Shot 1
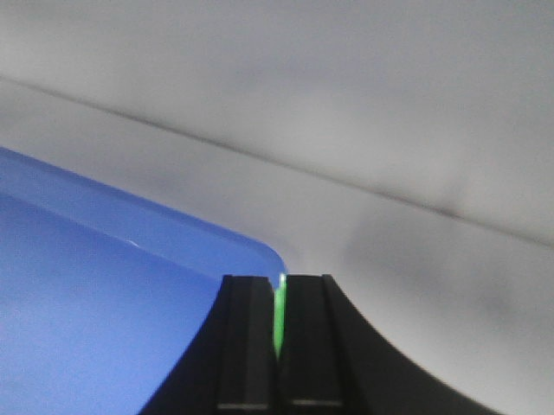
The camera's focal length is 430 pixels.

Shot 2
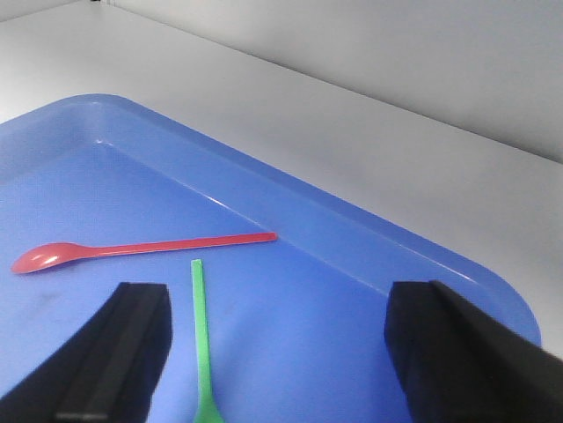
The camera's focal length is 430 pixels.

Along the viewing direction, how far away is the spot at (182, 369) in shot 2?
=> Around 8.1 inches.
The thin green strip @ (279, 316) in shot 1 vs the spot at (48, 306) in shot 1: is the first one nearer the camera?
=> Yes
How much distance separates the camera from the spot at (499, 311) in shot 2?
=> 8.2 inches from the camera.
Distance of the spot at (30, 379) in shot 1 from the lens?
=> Roughly 9.4 inches.
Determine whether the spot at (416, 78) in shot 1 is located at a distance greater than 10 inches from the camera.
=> Yes
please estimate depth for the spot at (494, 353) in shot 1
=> 11.6 inches from the camera.
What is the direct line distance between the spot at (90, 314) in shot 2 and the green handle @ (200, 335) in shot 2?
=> Approximately 2.2 inches.
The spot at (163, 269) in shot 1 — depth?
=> Somewhere near 12.7 inches.
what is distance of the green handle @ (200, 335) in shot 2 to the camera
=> Looks like 8.5 inches.
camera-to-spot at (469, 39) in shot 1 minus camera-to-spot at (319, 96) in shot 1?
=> My estimate is -3.1 inches.
